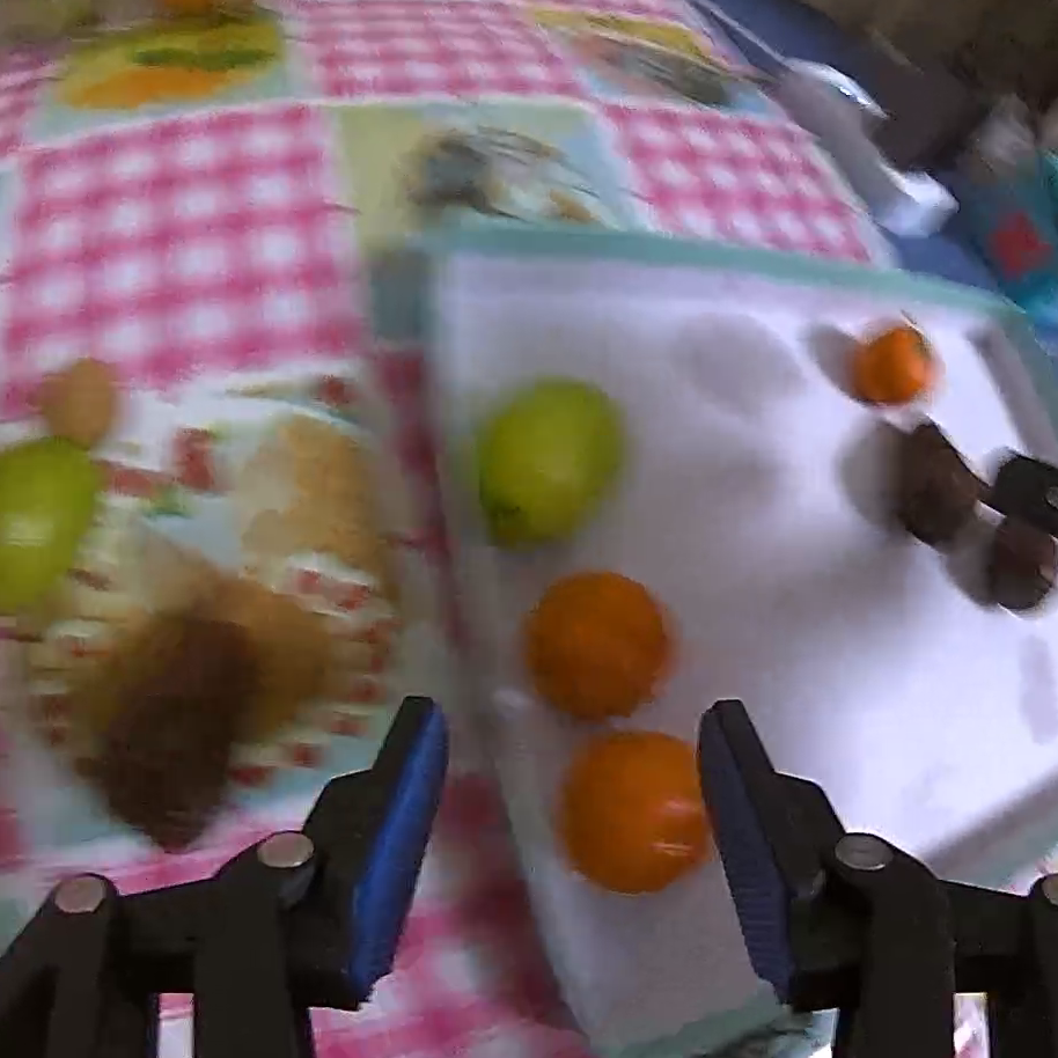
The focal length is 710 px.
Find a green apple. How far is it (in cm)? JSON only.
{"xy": [550, 452], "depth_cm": 16.4}
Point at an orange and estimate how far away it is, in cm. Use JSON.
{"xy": [633, 817], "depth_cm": 14.1}
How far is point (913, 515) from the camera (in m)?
0.223
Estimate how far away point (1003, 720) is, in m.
0.222
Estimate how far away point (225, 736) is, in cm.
13.2
